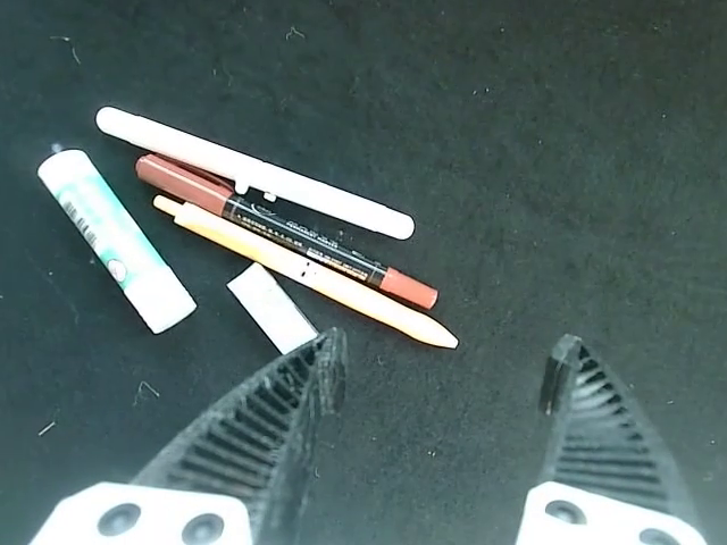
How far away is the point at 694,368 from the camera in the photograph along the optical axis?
0.252 meters

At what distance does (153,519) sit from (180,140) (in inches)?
7.13

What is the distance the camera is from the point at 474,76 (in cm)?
25.5

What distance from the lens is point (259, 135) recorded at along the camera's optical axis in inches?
9.53

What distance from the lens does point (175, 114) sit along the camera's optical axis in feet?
0.787

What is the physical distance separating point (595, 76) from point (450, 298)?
0.445ft

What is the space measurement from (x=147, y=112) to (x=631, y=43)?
24.3 cm

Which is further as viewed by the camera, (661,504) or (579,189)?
(579,189)

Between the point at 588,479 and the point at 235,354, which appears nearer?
the point at 588,479

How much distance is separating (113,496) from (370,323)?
0.168 m

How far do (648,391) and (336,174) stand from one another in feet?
0.597

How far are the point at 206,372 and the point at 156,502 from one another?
16.0cm

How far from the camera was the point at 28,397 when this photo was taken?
22.2 centimetres

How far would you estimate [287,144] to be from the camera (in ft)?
0.797

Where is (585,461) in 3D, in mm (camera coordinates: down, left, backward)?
(32, -37, -85)

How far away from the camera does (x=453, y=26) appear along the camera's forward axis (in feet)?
0.845

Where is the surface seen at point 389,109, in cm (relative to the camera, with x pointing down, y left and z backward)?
(-7.4, -1.3, -24.9)

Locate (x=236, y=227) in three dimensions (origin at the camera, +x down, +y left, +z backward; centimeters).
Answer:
(-1.6, 5.5, -22.7)

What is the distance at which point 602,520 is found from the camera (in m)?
0.069

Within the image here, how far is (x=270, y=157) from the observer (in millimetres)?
241

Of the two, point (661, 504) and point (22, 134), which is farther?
point (22, 134)
